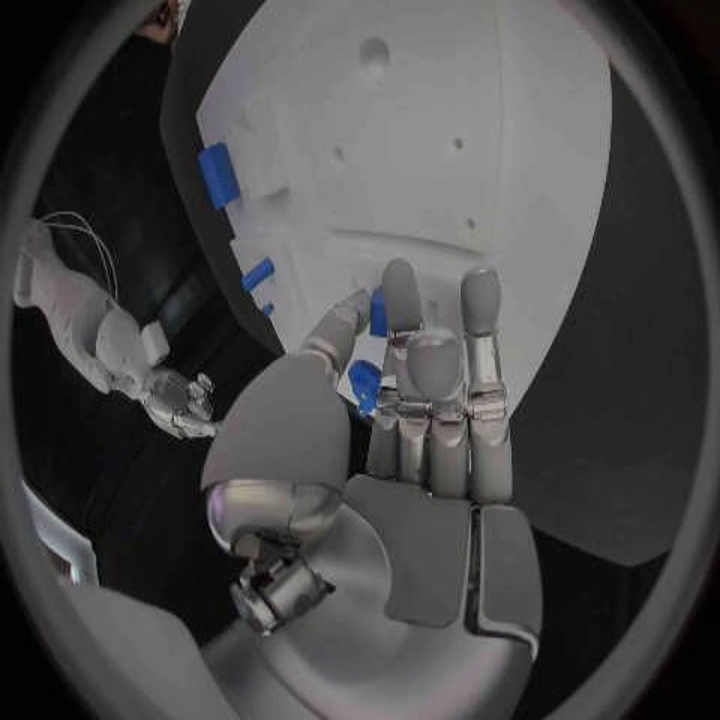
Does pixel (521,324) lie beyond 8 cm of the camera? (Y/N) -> Y
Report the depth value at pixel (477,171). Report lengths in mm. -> 68
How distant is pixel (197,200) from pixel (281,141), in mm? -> 355
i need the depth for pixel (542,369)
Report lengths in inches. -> 4.2
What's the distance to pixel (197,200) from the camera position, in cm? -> 29.2
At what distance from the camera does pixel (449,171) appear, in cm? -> 7.6
